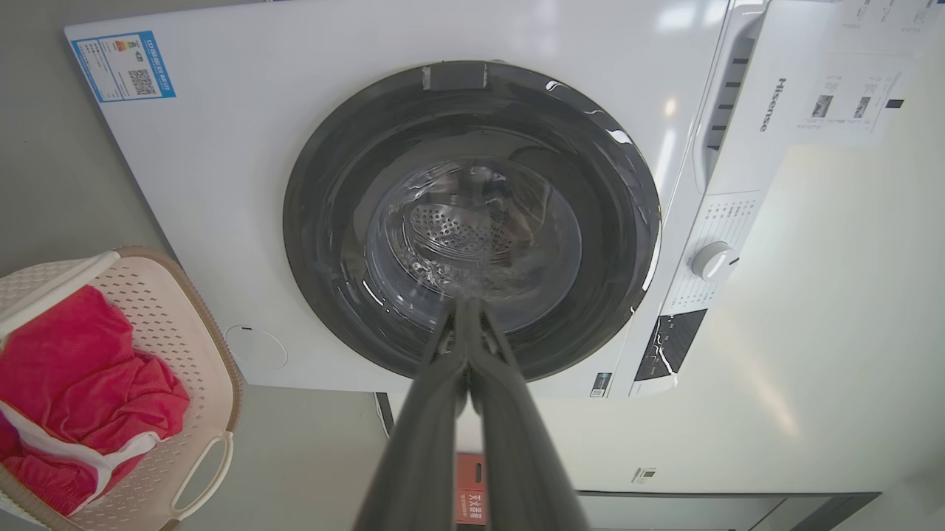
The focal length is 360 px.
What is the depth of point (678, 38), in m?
0.42
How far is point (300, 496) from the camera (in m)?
1.05
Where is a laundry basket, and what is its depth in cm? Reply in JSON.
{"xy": [142, 282], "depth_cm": 44.6}
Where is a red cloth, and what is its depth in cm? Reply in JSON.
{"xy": [100, 393], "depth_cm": 42.0}
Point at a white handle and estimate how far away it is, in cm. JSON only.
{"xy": [179, 513], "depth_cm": 42.2}
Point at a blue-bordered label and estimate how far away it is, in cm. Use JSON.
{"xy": [119, 57], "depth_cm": 45.0}
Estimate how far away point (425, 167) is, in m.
0.51
